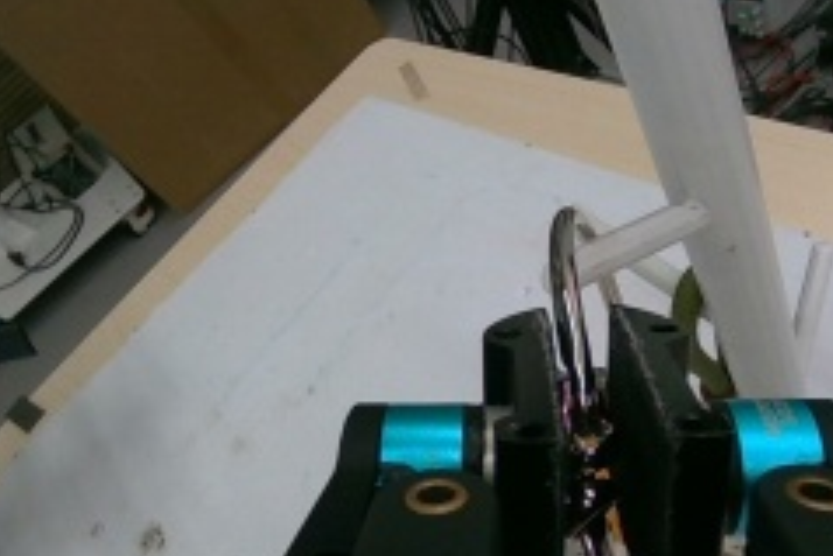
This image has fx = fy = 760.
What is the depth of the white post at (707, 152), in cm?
14.6
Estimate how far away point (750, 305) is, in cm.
18.9
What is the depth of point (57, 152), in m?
1.997
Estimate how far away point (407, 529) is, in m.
0.065
